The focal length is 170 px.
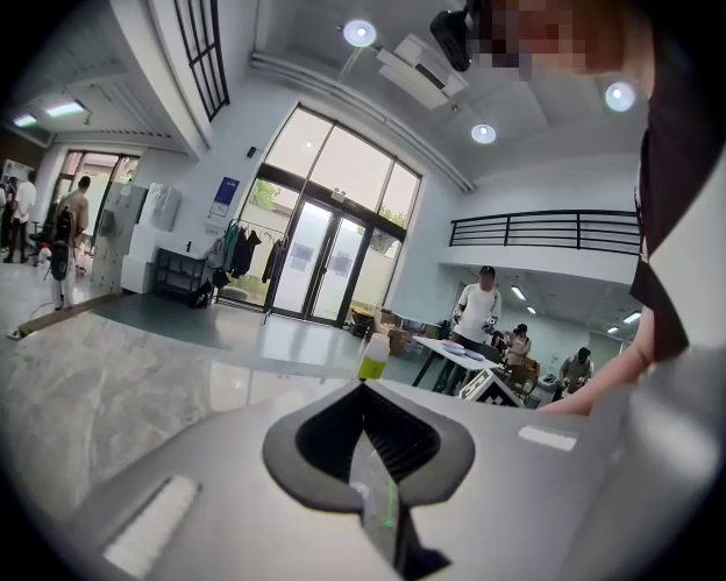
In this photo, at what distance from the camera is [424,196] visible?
393.1cm

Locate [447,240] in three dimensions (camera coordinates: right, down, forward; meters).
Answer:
(2.303, -1.371, 4.452)

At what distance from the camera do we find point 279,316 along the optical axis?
318.1cm

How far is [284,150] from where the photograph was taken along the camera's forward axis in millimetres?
2665

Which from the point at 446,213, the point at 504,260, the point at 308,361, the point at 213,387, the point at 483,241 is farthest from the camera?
the point at 446,213

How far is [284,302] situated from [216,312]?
123.1 centimetres

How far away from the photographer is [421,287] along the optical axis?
4.264 metres

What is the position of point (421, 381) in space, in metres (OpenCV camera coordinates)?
(0.873, 1.344, 2.361)

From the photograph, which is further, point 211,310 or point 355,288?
point 355,288

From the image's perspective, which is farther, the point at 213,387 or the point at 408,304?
the point at 408,304

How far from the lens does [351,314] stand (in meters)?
3.759

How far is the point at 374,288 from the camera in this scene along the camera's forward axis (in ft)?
13.160

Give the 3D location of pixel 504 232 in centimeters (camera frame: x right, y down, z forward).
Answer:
(310.2, -128.4, 316.4)

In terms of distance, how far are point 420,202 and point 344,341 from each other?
11.964 feet

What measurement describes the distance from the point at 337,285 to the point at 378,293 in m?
1.017

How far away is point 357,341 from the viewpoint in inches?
129.85

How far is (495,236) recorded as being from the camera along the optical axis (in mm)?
3341

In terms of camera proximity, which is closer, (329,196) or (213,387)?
(213,387)

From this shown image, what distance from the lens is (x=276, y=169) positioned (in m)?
2.658

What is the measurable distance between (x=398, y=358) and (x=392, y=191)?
3.724m

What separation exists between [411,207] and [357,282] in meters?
2.358

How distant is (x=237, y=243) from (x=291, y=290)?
1.296 meters

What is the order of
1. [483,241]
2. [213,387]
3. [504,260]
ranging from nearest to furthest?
[213,387] < [504,260] < [483,241]
